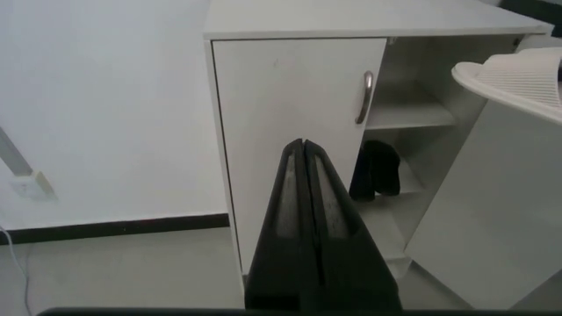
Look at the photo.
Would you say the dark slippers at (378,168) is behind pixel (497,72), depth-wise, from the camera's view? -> yep
